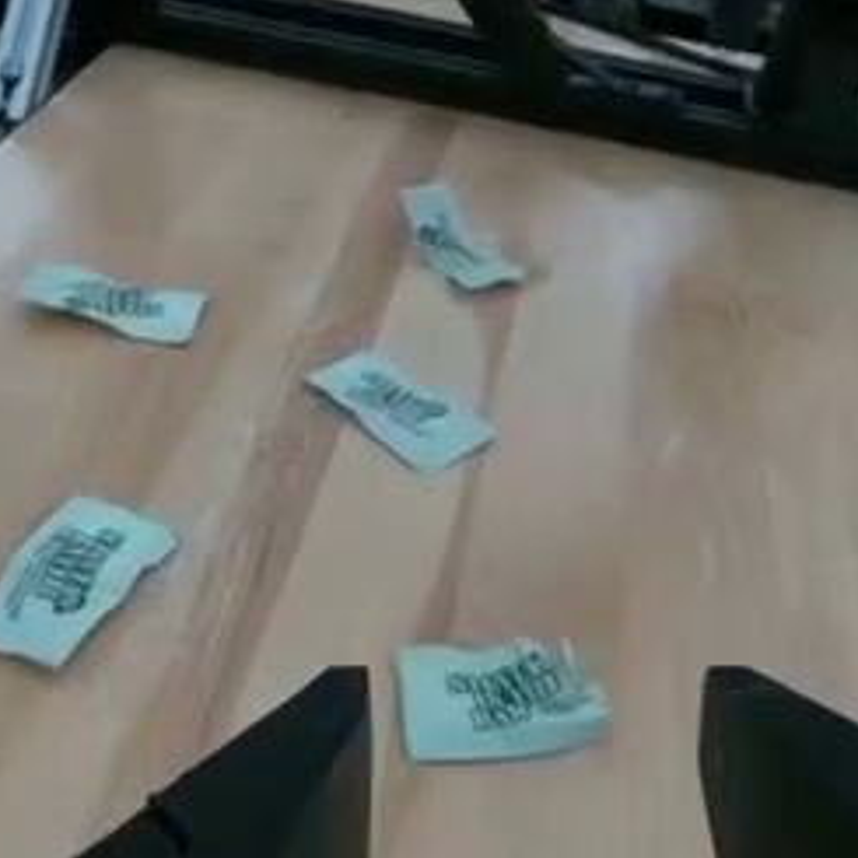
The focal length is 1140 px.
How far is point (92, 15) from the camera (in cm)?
55.8
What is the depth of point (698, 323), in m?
0.449
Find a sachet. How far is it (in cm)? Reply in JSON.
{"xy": [506, 705], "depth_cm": 28.7}
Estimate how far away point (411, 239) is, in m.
0.466
